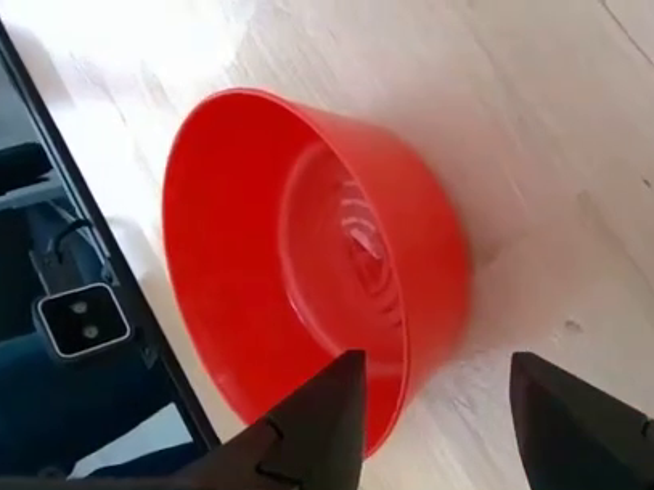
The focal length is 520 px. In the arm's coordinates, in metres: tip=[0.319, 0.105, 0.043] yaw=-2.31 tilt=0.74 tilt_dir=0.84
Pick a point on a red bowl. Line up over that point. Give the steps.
Red bowl: at (317, 249)
Where the gripper would land: (557, 308)
Error right in the image: about -0.095 m
Error up in the image: about -0.001 m
Image right, in the arm's axes = (cos(yaw), sin(yaw)) = (cos(-2.31), sin(-2.31)) = (-0.674, -0.739)
Image up, in the arm's axes = (-sin(yaw), cos(yaw)) = (0.739, -0.674)
Move = error right * image right + error up * image up = -0.095 * (-0.674, -0.739) + (-0.001) * (0.739, -0.674) = (0.063, 0.071) m
Goal = tip + move = (0.319, 0.105) + (0.063, 0.071) = (0.382, 0.176) m
Length of the move = sqrt(0.063^2 + 0.071^2) = 0.095 m
Lined up to begin with (within 0.02 m)? 0.095 >= 0.02, so no
